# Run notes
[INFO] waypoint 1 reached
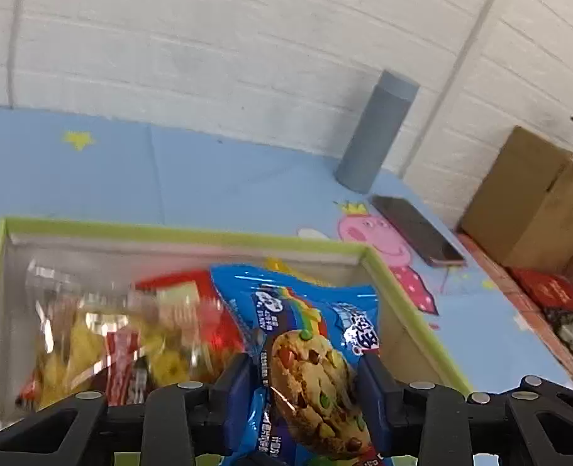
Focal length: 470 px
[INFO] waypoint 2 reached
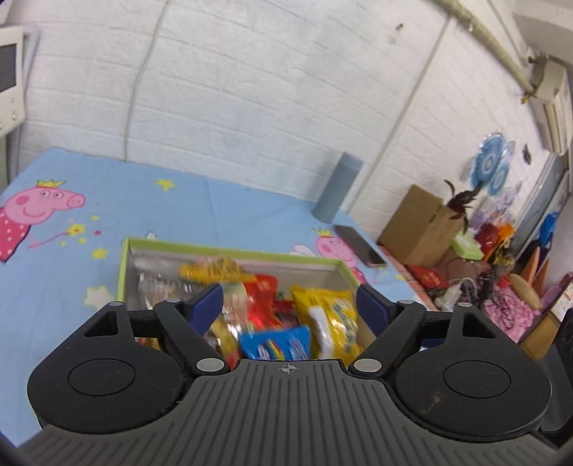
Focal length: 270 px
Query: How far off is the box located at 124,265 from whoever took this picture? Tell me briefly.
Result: Estimated at 0.199 m.
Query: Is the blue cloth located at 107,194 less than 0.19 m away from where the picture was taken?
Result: no
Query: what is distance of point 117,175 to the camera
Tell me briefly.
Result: Close to 0.456 m.
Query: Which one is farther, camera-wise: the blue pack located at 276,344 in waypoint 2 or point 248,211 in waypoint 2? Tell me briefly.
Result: Probably point 248,211 in waypoint 2.
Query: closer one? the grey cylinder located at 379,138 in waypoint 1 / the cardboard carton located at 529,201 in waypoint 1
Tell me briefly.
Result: That would be the grey cylinder.
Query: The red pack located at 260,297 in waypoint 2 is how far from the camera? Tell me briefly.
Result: It's roughly 0.273 m from the lens.
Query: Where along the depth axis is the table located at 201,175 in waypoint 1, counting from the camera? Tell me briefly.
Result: 0.572 m, roughly.
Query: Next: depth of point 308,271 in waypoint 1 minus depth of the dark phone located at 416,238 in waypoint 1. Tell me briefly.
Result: My estimate is -0.262 m.
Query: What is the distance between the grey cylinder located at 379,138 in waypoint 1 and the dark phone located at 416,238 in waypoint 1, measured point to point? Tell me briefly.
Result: Best guess: 0.155 m.
